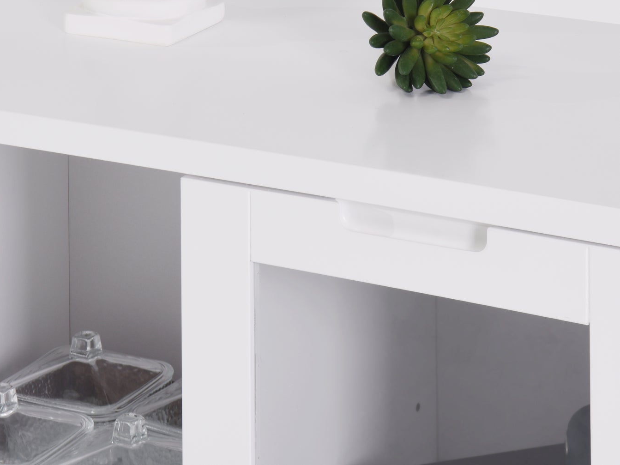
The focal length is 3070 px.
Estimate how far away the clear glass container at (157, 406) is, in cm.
201.0
